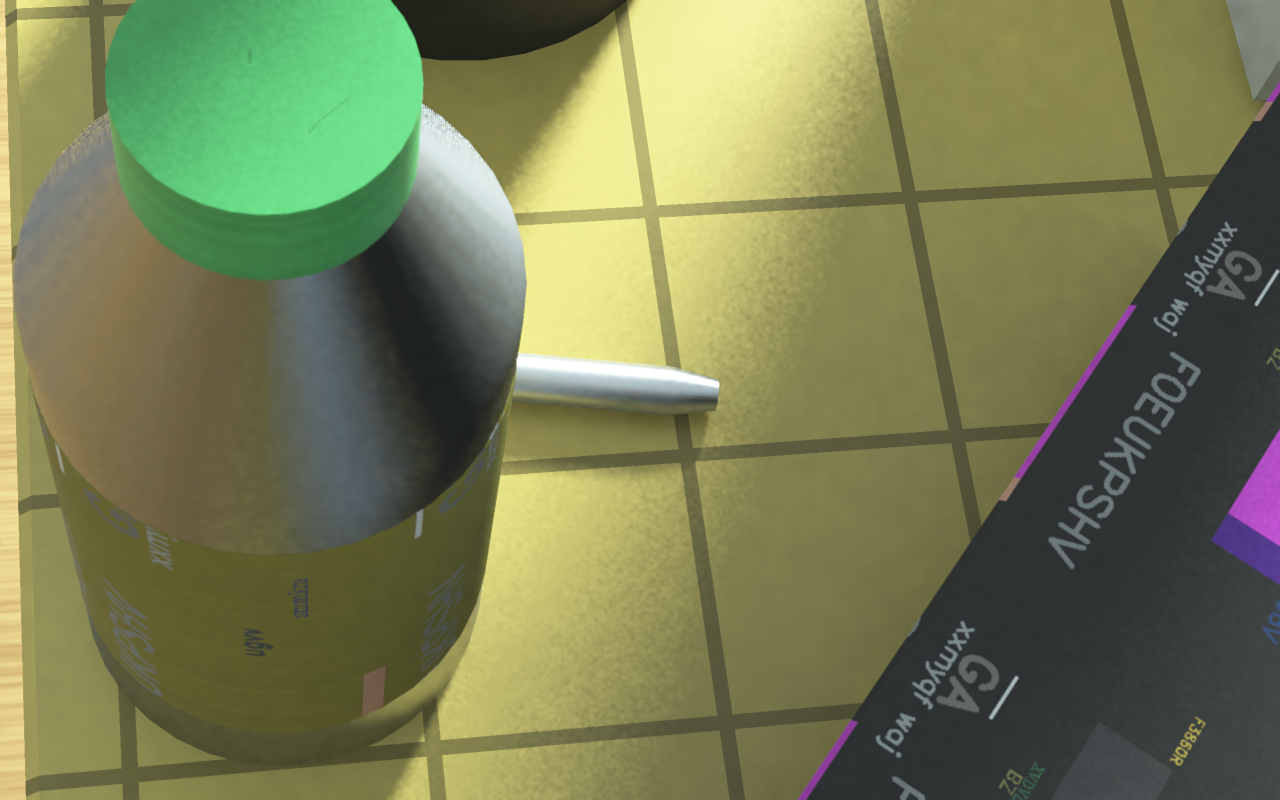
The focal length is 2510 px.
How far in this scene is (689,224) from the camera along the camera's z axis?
389 mm

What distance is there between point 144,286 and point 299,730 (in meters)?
0.10

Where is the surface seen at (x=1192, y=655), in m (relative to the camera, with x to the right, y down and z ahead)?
(0.065, 0.030, 0.297)

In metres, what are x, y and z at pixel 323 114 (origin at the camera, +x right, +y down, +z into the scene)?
(-0.030, -0.027, 0.238)

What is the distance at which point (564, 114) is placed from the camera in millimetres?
395

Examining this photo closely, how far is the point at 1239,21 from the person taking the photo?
0.41 meters

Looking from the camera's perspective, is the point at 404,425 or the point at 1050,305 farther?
the point at 1050,305

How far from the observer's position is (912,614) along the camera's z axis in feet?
1.20

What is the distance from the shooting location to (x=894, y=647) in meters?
0.36

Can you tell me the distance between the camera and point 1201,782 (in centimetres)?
29.1

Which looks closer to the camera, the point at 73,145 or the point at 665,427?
the point at 73,145

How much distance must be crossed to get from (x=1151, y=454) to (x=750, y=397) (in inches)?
3.28

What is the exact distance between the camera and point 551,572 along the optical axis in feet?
1.19

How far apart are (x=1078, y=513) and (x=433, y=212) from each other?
0.09 m

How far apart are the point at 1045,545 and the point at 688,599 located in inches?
2.93

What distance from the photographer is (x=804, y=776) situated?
0.35 m

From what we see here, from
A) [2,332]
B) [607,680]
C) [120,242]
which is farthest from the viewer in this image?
[2,332]

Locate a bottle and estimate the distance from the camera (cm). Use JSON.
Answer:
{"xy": [273, 372], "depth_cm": 25.4}
